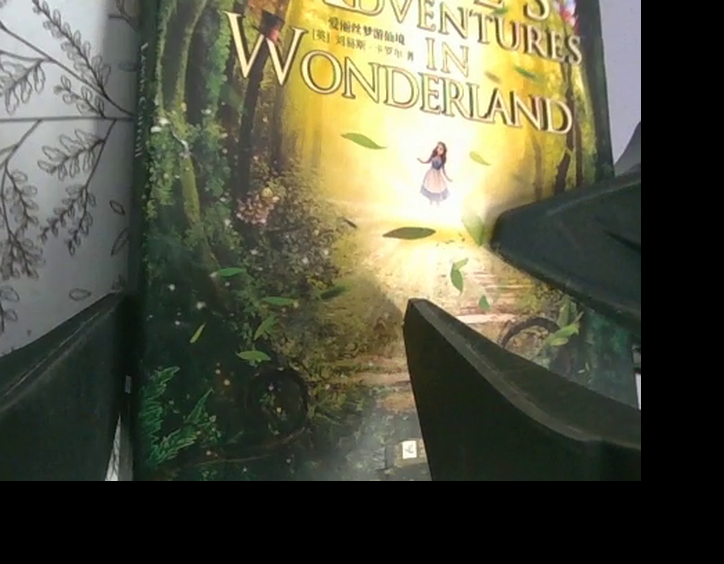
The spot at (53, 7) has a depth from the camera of 0.128 meters.
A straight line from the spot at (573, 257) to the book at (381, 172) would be 0.063 meters long.
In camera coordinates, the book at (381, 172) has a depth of 0.163 meters.
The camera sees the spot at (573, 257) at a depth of 0.176 meters.
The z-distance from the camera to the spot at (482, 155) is 0.179 meters.
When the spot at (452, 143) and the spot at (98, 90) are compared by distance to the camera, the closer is the spot at (98, 90).
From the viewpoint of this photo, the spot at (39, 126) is 0.126 meters away.
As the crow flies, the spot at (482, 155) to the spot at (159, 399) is 0.114 meters.
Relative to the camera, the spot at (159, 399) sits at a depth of 0.127 meters.
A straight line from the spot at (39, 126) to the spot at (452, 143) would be 0.111 meters long.
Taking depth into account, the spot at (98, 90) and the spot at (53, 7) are 0.020 meters apart.
